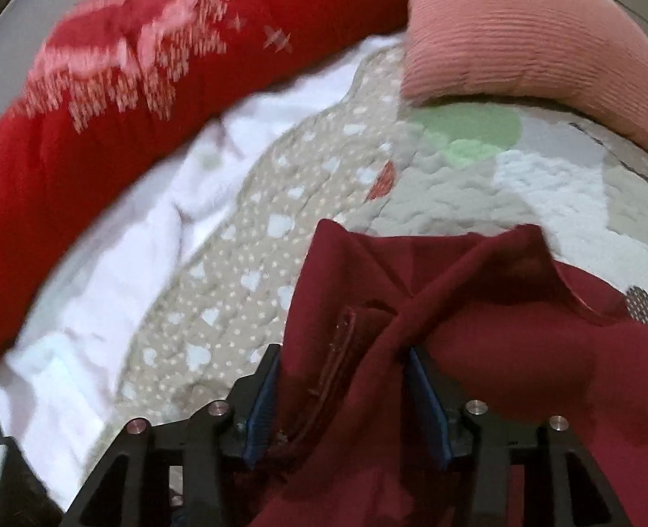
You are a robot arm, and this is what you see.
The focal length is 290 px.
<question>How far from the camera would you say the spot at (545, 378) is? I need it in millimeters.</question>
<answer>~89 millimeters</answer>
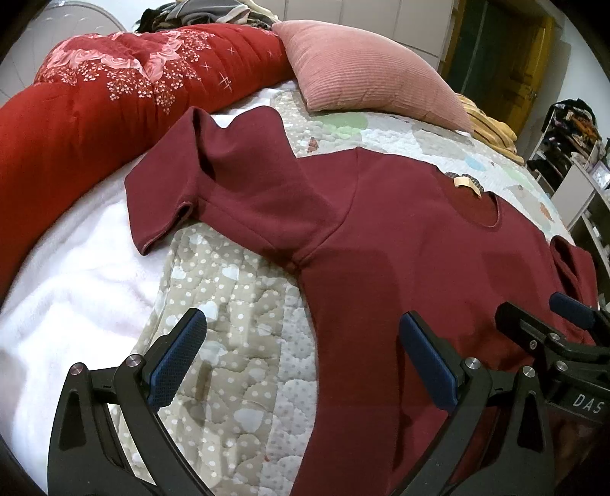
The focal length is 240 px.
<question>How far from the camera would you say the spot at (101, 231) is? I need it in millimeters.</question>
<answer>~170 millimeters</answer>
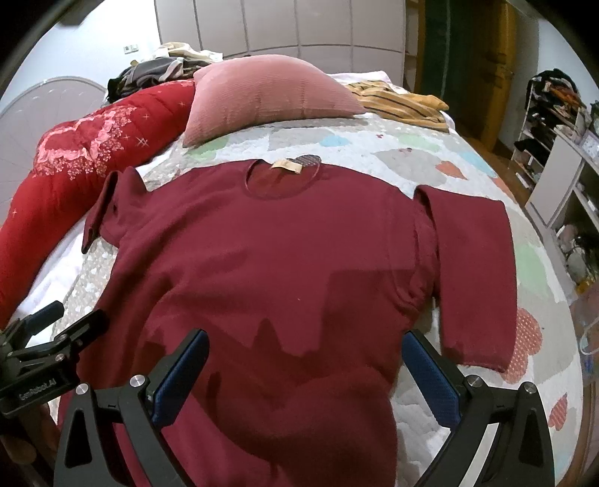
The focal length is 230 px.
<question>How far from the camera would you say the spot at (226, 442) is? I need it in millimeters.</question>
<answer>~115 millimeters</answer>
